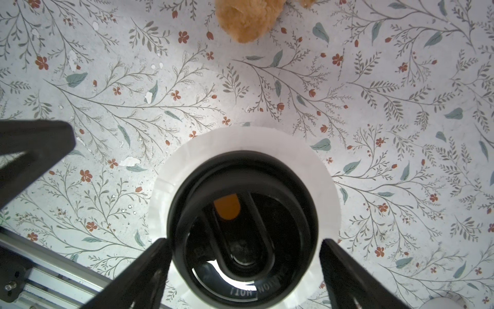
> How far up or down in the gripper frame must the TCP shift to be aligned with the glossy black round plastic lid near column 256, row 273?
Roughly 0.017 meters down.
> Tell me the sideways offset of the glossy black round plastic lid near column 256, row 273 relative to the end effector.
Roughly 0.006 meters right.
